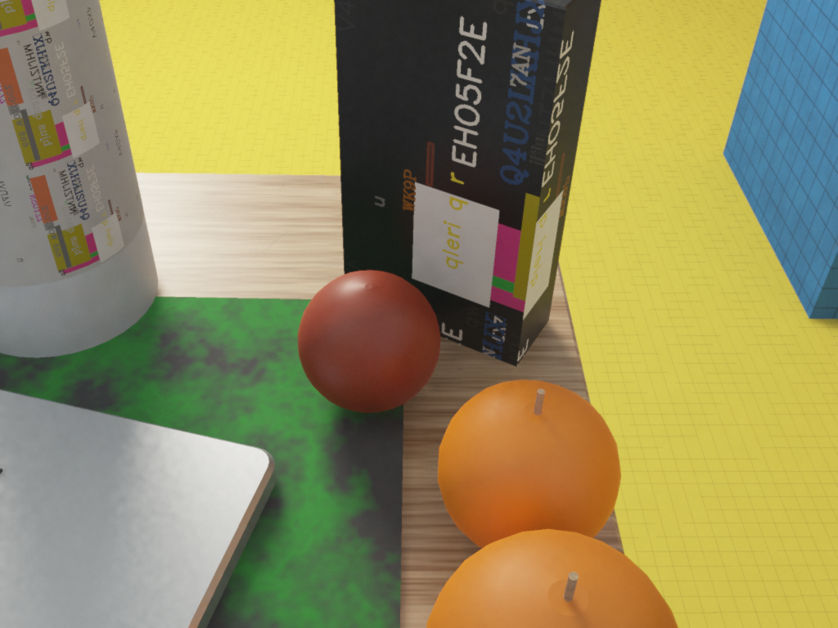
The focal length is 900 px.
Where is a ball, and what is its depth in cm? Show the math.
Location: (368, 341)
Edge pixels: (298, 341), (439, 341)
Span in pixels = 439 − 298 = 141 px
Physical span ≈ 5.5 cm
Depth = focal length × physical span / span in pixels = 900 × 5.5 / 141 = 35.1 cm
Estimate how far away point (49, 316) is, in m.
0.38
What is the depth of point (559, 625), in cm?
22.9
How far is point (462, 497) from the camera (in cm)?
29.6
